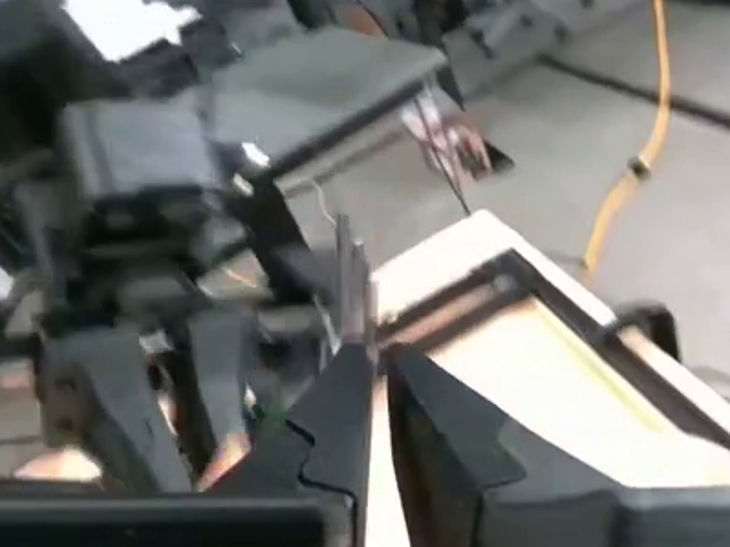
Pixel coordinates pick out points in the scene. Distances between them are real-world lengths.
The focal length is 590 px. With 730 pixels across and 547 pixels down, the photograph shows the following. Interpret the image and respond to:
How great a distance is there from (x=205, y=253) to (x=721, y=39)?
303.0cm

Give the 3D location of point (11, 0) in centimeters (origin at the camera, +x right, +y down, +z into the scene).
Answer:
(-11.9, -9.2, 18.8)

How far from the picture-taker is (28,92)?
0.680 feet

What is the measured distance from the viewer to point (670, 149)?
2.170 meters

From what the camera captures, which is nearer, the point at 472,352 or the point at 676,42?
the point at 472,352

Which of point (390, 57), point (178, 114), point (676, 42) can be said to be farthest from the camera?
point (676, 42)

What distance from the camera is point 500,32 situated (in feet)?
10.875

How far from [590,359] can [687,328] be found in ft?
3.800

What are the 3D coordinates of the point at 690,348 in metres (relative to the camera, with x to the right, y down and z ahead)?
(0.815, 0.188, 1.544)

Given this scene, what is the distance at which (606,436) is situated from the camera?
0.535 meters

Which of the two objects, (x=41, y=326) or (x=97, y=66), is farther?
(x=97, y=66)

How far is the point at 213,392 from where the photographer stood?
0.183 meters

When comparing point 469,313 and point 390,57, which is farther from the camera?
point 390,57

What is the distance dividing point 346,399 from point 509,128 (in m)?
2.779

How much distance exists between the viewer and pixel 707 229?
1.826 m

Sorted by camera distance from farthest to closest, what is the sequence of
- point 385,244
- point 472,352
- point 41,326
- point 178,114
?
point 385,244, point 472,352, point 178,114, point 41,326

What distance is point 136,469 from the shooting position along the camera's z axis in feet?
0.525

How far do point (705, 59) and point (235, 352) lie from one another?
2897 millimetres

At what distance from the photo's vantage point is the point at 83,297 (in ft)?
0.623

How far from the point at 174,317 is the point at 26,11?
0.117 meters

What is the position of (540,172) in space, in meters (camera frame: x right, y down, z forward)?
(0.678, -0.392, 2.350)

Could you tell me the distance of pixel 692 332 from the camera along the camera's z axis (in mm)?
1579

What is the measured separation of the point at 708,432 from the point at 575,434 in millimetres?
103
